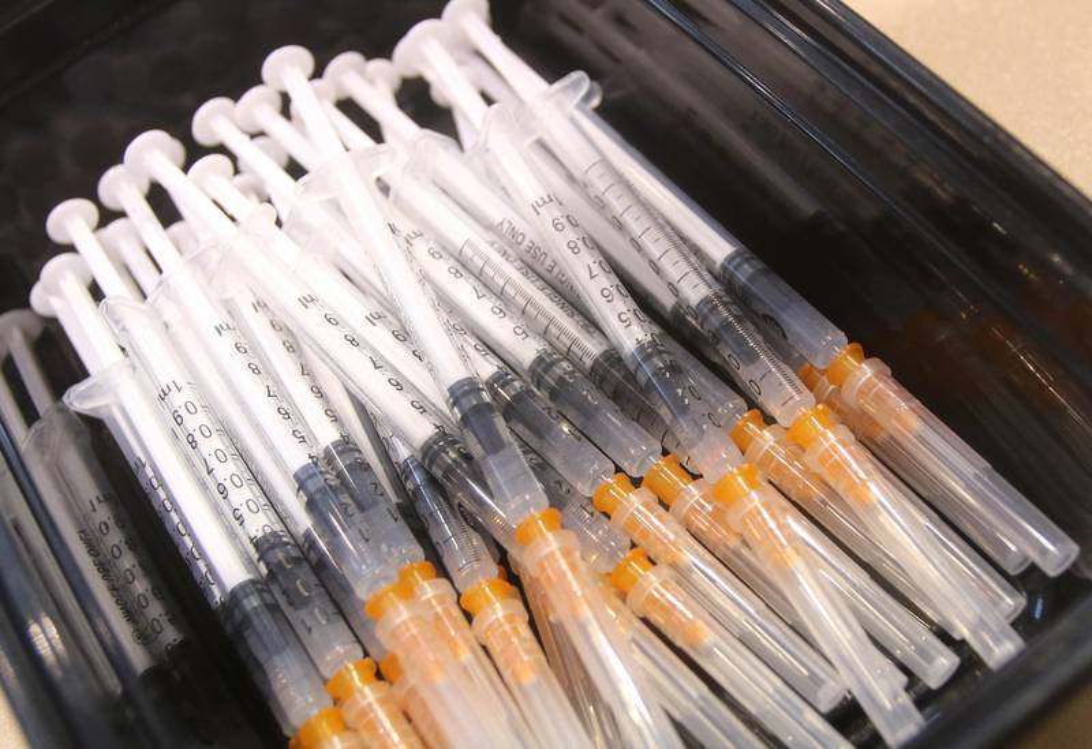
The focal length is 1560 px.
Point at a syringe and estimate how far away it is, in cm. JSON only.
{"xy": [295, 456], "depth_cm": 29.1}
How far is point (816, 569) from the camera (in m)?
0.28
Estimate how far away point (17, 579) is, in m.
0.26
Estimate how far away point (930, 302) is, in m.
0.30
